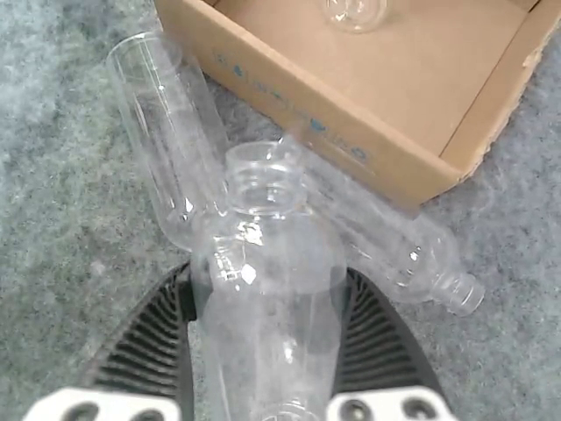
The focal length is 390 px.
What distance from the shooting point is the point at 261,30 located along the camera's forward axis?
8.90 inches

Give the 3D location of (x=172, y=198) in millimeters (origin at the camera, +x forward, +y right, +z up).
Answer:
(198, -59, 6)

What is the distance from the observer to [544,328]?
19.7 centimetres

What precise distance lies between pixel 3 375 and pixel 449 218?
0.225m

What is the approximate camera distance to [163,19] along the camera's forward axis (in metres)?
0.189

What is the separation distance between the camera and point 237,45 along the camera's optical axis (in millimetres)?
165

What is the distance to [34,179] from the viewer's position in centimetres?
19.8

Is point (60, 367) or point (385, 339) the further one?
point (60, 367)

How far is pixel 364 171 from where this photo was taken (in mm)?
192

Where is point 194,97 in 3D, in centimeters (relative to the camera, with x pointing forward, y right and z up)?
(21.3, -5.1, 6.1)

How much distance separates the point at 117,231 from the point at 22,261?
1.79 inches

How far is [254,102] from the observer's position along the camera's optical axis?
0.205 metres

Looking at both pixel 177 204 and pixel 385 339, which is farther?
pixel 177 204

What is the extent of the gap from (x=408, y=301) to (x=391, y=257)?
0.023m

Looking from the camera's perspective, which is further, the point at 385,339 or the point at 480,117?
the point at 480,117

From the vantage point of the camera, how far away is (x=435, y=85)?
0.227m

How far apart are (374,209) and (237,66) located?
0.097 meters

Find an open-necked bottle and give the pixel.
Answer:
(264, 206)
